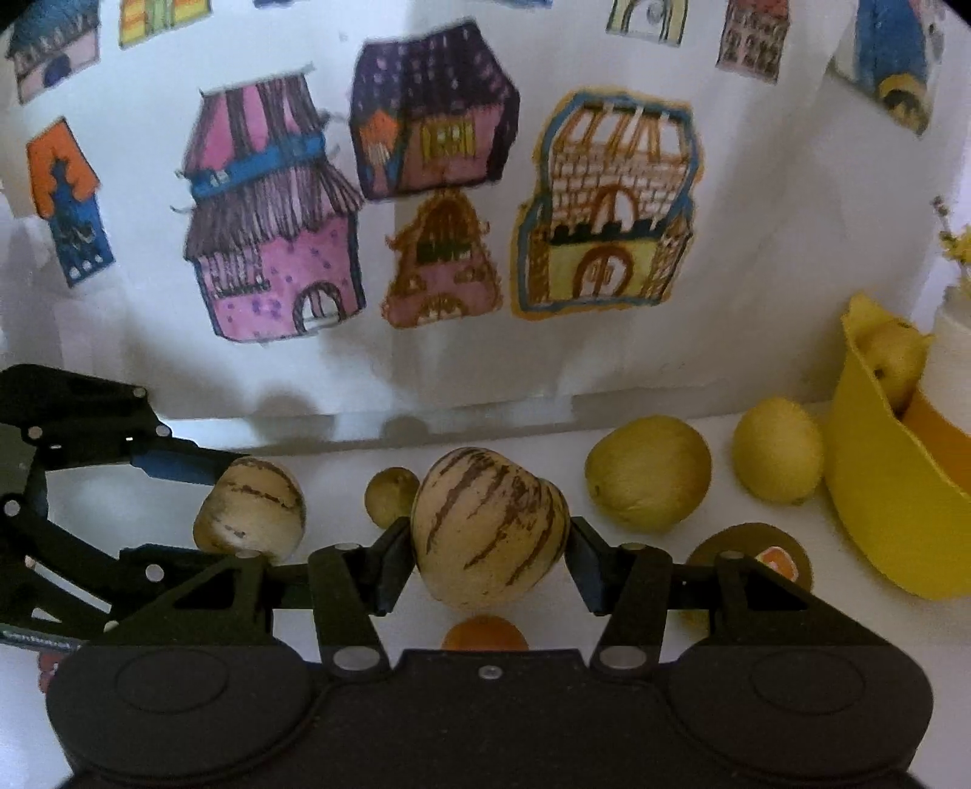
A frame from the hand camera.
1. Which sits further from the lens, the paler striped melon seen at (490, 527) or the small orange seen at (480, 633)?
small orange
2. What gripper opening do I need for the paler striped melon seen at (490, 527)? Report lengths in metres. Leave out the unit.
0.045
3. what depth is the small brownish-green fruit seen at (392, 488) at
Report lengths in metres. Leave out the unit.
0.198
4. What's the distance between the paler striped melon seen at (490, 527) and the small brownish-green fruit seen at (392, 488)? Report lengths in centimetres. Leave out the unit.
8.8
